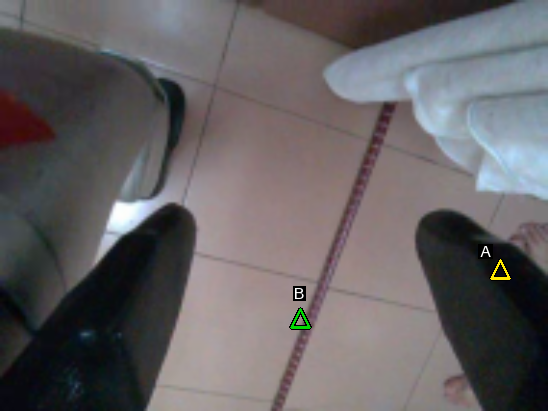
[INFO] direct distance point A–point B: 26.1 inches
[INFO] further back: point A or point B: point B
